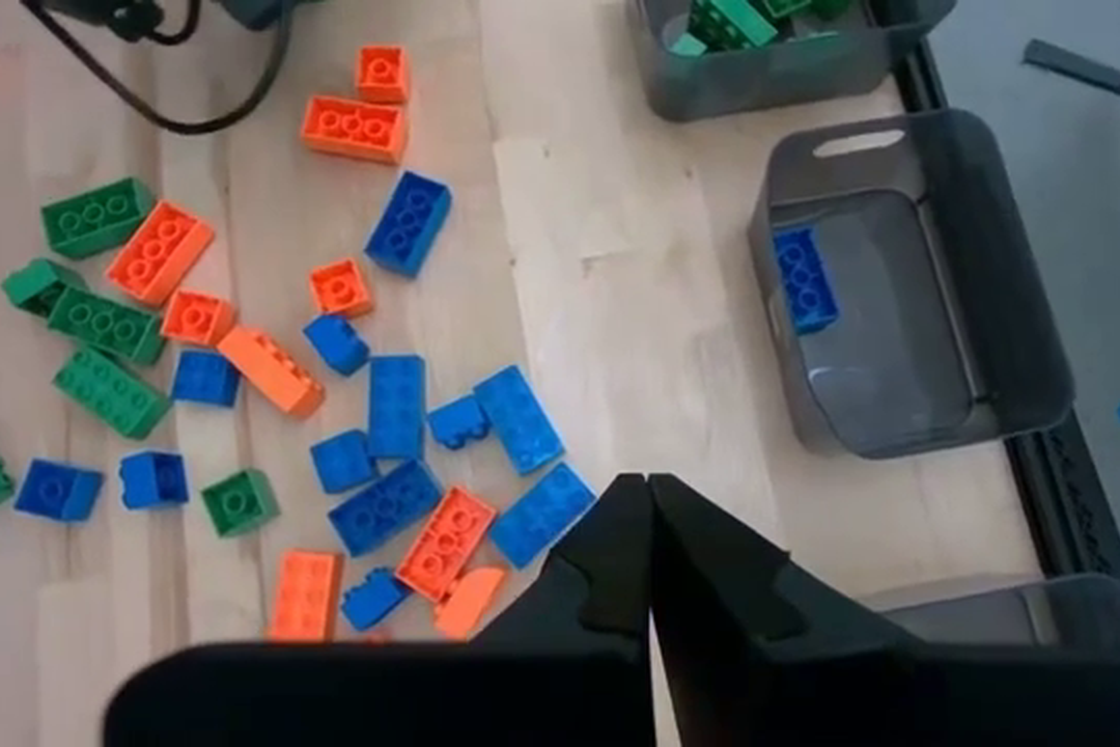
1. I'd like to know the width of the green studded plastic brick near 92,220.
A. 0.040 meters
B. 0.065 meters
A
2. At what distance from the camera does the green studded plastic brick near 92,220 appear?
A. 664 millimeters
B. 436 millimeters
B
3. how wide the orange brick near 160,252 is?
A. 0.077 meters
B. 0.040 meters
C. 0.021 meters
B
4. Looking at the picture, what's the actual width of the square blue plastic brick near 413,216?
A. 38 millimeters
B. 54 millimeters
A
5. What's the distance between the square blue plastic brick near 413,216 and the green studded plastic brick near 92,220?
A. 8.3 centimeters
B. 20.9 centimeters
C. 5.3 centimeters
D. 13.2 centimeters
B
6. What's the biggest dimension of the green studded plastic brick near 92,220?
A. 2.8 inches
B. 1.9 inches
A
